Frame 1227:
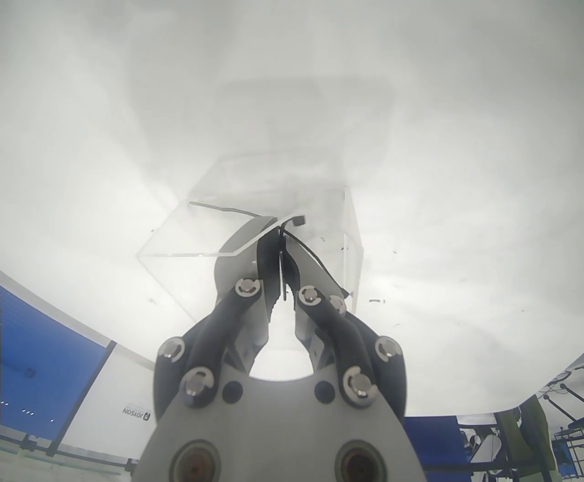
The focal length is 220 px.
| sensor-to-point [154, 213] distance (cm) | 13 |
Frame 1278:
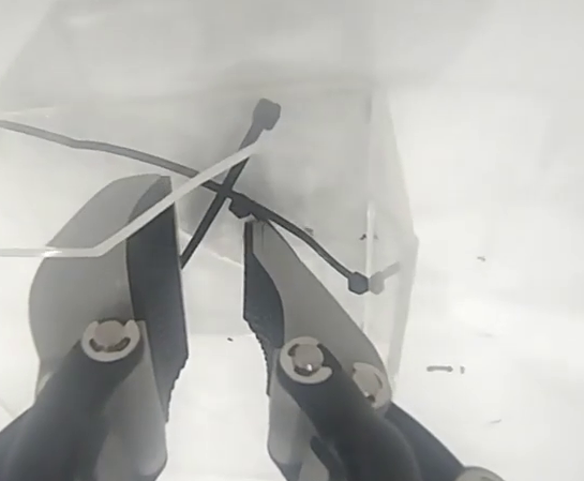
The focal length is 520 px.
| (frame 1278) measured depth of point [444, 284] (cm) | 14 |
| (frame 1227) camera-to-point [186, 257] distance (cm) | 16 |
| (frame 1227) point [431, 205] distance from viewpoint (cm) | 11 |
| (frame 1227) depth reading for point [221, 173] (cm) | 11 |
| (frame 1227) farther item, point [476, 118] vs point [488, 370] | point [488, 370] |
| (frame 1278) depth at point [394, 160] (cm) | 11 |
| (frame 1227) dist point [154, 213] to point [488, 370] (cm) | 38 |
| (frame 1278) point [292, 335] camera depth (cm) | 9 |
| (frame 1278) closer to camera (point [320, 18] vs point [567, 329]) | point [320, 18] |
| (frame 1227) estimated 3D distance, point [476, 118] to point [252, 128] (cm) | 9 |
